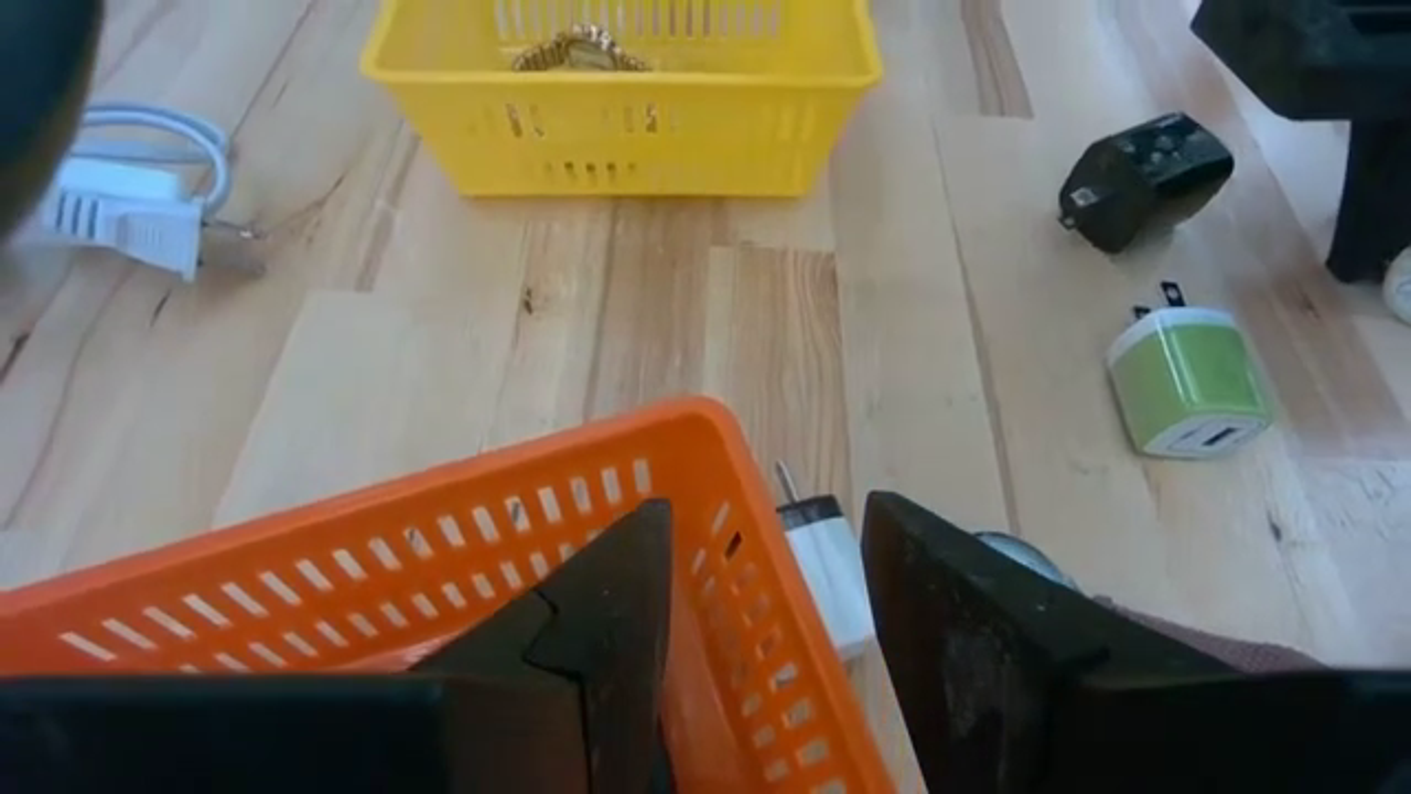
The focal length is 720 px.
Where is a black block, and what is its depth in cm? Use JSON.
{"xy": [1143, 170], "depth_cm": 23.2}
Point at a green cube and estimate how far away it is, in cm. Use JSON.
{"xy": [1193, 380], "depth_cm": 19.4}
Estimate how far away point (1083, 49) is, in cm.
32.1
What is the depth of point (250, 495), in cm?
19.7
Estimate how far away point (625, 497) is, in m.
0.161
